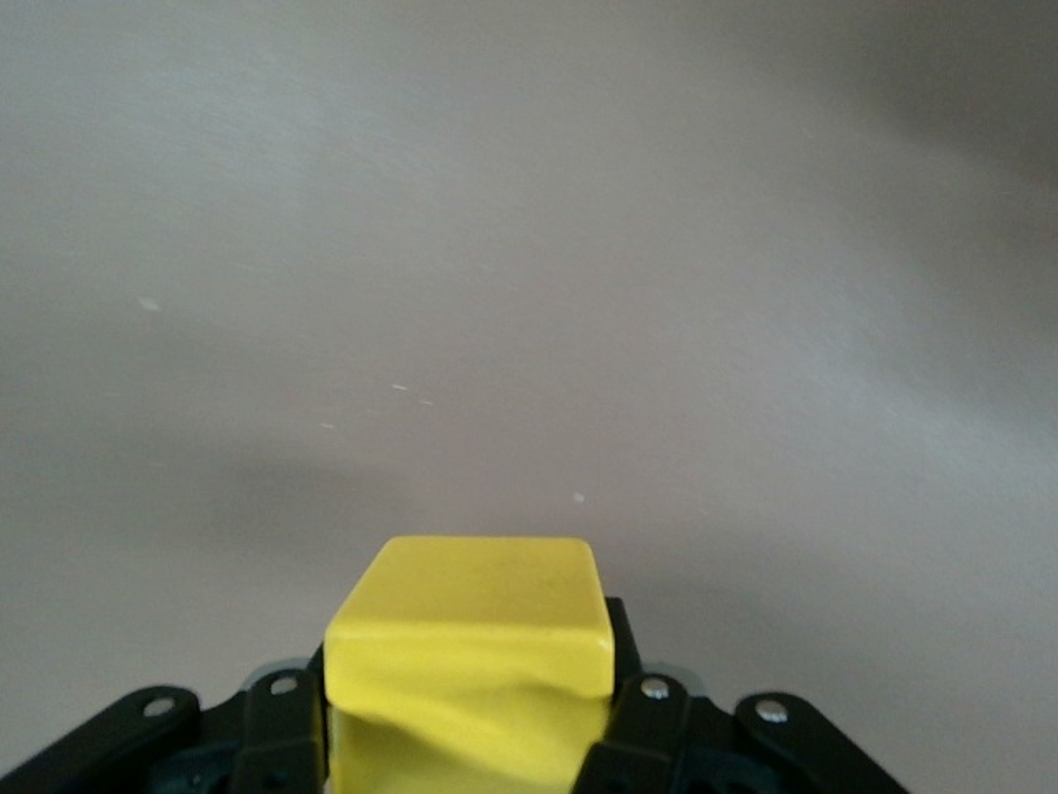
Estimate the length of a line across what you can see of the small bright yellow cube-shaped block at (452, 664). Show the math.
Real size ≈ 5.0 cm
Edges: (326, 664), (612, 664)
Size in pixels = 612 - 326 = 286 px
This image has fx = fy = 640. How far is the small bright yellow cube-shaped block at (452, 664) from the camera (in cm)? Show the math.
Depth = focal length * real size / size in pixels = 640 * 5.0 / 286 = 11.2 cm
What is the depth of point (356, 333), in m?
0.27
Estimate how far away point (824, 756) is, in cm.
9.6
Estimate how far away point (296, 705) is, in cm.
11.1
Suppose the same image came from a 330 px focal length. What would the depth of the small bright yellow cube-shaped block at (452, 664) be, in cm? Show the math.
Depth = focal length * real size / size in pixels = 330 * 5.0 / 286 = 5.8 cm
